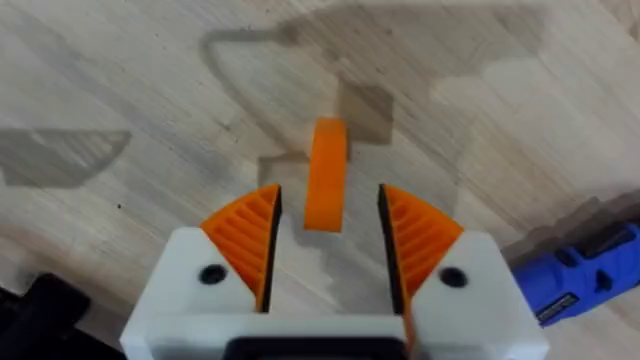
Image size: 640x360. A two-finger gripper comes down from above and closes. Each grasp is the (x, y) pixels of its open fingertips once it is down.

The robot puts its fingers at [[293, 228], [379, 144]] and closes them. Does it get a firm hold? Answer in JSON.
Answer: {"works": true}

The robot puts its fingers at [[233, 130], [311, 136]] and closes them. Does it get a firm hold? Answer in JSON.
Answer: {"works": false, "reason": "misses"}

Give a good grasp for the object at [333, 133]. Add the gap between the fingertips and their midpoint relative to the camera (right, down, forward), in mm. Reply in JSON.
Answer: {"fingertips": [[289, 170], [362, 177]], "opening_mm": 41, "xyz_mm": [1, 0, 203]}

